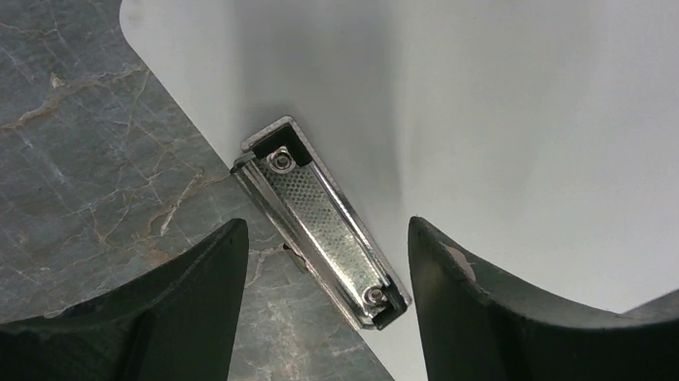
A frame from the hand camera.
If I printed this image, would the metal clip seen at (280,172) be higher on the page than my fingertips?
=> Yes.
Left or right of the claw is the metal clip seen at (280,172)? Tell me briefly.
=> Left, that's it.
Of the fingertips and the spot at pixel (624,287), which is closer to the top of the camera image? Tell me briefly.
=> The fingertips are nearer the top of the camera image than the spot at pixel (624,287).
